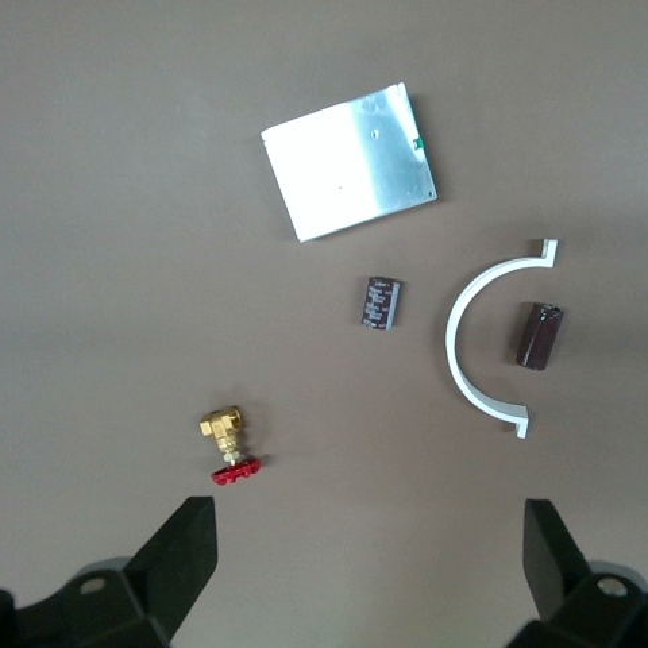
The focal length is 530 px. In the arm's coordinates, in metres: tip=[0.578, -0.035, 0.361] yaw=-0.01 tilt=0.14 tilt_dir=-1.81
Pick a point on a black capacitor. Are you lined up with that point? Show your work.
Black capacitor: pixel (381, 301)
Spot straight below the gripper: (404, 308)
Offset right in the picture ≈ -0.020 m
Offset up in the picture ≈ 0.012 m
Picture right, in the arm's axes = (cos(yaw), sin(yaw)) = (cos(-0.01), sin(-0.01)) = (1.000, -0.010)
Picture up, in the arm's axes = (-sin(yaw), cos(yaw)) = (0.010, 1.000)
Move = offset right · picture right + offset up · picture up = -0.020 · (1.000, -0.010) + 0.012 · (0.010, 1.000) = (-0.020, 0.012) m
Target = tip + move = (0.578, -0.035) + (-0.020, 0.012) = (0.558, -0.023) m
Distance to move = √((-0.020)² + 0.012²) = 0.023 m
Lined up (within 0.02 m)? 0.023 ≥ 0.02, so no
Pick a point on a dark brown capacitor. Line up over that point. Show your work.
Dark brown capacitor: pixel (537, 335)
Spot straight below the gripper: (404, 308)
Offset right in the picture ≈ 0.127 m
Offset up in the picture ≈ -0.023 m
Picture right, in the arm's axes = (cos(yaw), sin(yaw)) = (cos(-0.01), sin(-0.01)) = (1.000, -0.010)
Picture up, in the arm's axes = (-sin(yaw), cos(yaw)) = (0.010, 1.000)
Move = offset right · picture right + offset up · picture up = 0.127 · (1.000, -0.010) + (-0.023) · (0.010, 1.000) = (0.127, -0.024) m
Target = tip + move = (0.578, -0.035) + (0.127, -0.024) = (0.705, -0.059) m
Distance to move = √(0.127² + (-0.024)²) = 0.129 m
Already lined up (within 0.02 m)? 0.129 ≥ 0.02, so no
